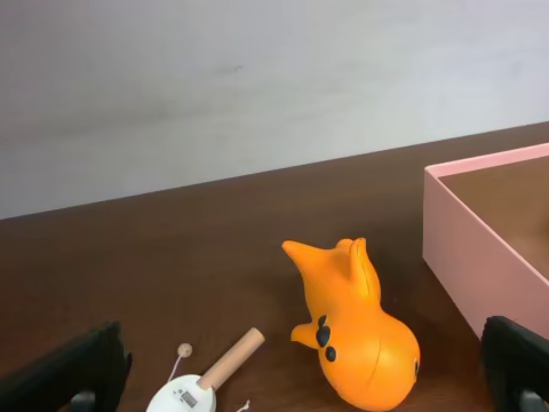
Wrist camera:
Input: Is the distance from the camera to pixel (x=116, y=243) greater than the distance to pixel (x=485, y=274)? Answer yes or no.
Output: Yes.
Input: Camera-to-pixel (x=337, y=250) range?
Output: Approximately 30.9 cm.
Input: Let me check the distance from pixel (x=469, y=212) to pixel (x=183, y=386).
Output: About 24.4 cm.
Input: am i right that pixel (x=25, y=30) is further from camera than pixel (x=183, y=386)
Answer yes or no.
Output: Yes.
